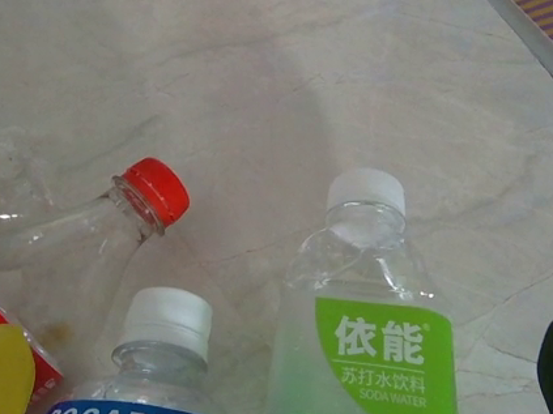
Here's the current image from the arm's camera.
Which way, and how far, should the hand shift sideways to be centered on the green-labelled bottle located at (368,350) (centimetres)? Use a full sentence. The left-right offset of the green-labelled bottle located at (368,350) with respect to the end effector is 2.5 centimetres to the right.
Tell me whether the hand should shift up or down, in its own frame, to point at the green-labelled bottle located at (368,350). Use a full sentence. In the gripper frame, pointing straight at the green-labelled bottle located at (368,350) requires the gripper to move down.
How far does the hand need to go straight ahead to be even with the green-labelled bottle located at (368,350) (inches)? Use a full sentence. The approach-axis offset between the TCP and the green-labelled bottle located at (368,350) is 1.7 inches.
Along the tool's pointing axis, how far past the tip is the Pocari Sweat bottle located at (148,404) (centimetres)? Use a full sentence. The axial distance from the jaws to the Pocari Sweat bottle located at (148,404) is 2.9 centimetres.
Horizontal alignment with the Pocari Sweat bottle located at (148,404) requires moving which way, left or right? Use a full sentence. With the gripper as reference, the Pocari Sweat bottle located at (148,404) sits to the left.
